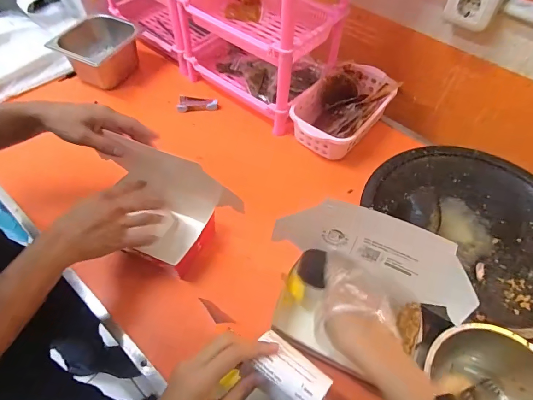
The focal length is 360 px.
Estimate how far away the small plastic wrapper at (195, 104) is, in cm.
82.2
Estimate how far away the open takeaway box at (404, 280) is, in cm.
48.0
